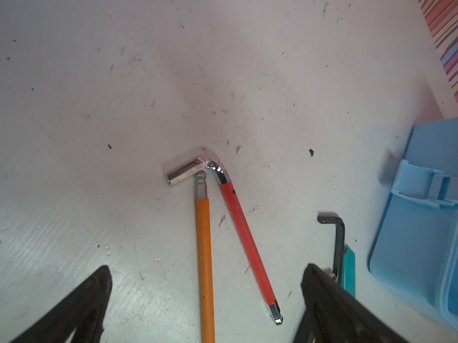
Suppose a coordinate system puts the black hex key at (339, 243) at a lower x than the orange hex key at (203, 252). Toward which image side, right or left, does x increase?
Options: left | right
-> left
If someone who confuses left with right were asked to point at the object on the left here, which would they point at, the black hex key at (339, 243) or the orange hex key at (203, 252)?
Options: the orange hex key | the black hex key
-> the black hex key
